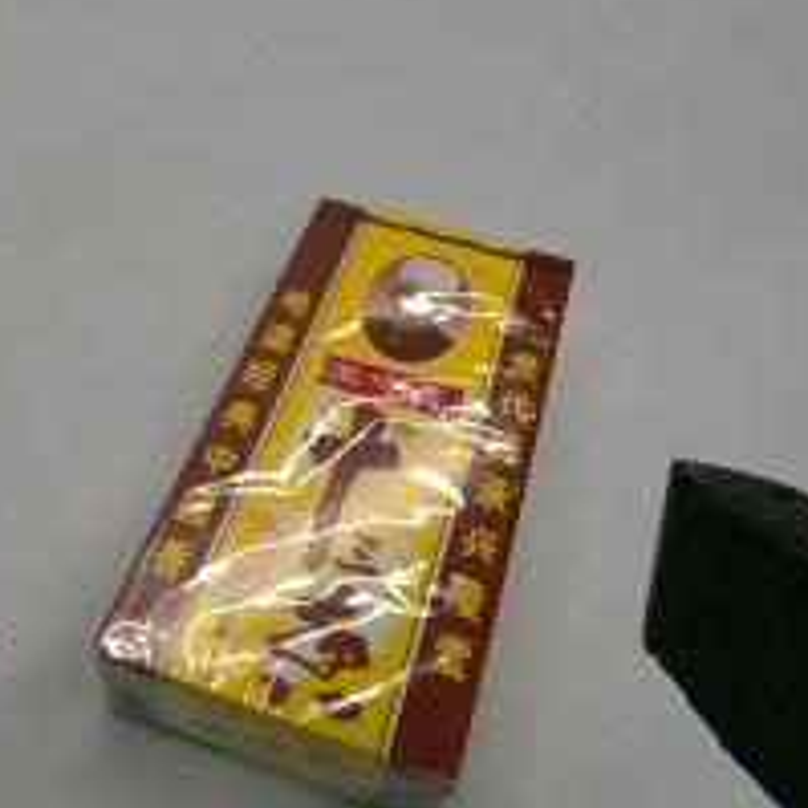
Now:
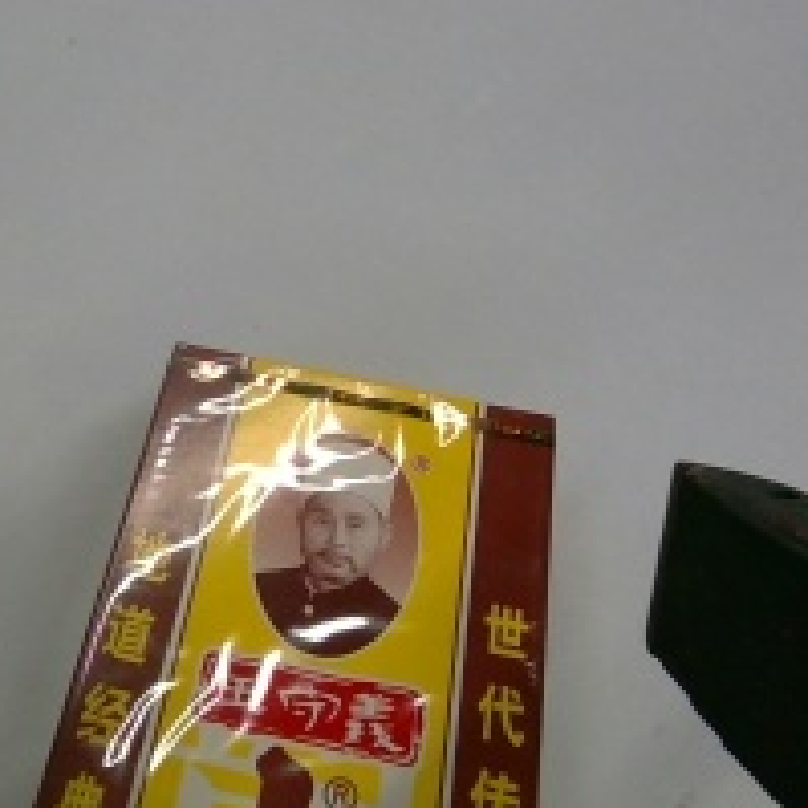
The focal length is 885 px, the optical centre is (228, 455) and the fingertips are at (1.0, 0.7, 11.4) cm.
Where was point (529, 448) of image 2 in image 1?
[555, 274]
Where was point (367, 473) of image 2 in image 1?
[439, 281]
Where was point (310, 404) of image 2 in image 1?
[407, 239]
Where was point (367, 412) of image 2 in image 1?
[445, 245]
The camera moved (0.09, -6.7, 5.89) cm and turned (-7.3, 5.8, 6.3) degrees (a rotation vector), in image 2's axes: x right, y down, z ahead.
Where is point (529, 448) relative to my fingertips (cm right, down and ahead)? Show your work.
Match in image 1: (555, 274)
Lens distortion: small
Without the rotation = (555, 274) rotated by (7.3, -5.8, -6.3) degrees = (439, 130)
Disparity in y = 130 - 448 = -318 px
Pixels from centre = 130 - 455 = -325 px
Depth = (focal length * move down - pixels from centre * move ahead) / disparity = (885 * (-6.7) - (-325) * 5.89) / (-318) = (-5929.5 - (-1914.25)) / (-318) = -4015.25 / (-318) = 12.6 cm
Right of the camera = (x - centre x) * depth / focal length = (529 - 228) * 12.6 / 885 = 4.3 cm
Down from the camera = (y - centre y) * depth / focal length = (448 - 455) * 12.6 / 885 = -0.1 cm
Offset = (right, down, depth) - fingertips = (4.3, -0.1, 12.6) - (1.0, 0.7, 11.4) = (3.3, -0.8, 1.2) cm
Between the fingers? maybe
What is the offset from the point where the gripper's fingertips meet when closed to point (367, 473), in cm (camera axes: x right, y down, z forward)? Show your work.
Match in image 1: (439, 281)
Lens distortion: small
Without the rotation = (439, 281) rotated by (7.3, -5.8, -6.3) degrees = (325, 147)
Disparity in y = 147 - 473 = -326 px
Pixels from centre = 147 - 455 = -308 px
Depth = (focal length * move down - pixels from centre * move ahead) / disparity = (885 * (-6.7) - (-308) * 5.89) / (-326) = (-5929.5 - (-1814.12)) / (-326) = -4115.38 / (-326) = 12.6 cm
Right of the camera = (x - centre x) * depth / focal length = (367 - 228) * 12.6 / 885 = 2.0 cm
Down from the camera = (y - centre y) * depth / focal length = (473 - 455) * 12.6 / 885 = 0.3 cm
Offset = (right, down, depth) - fingertips = (2.0, 0.3, 12.6) - (1.0, 0.7, 11.4) = (1.0, -0.4, 1.2) cm
Between the fingers? maybe
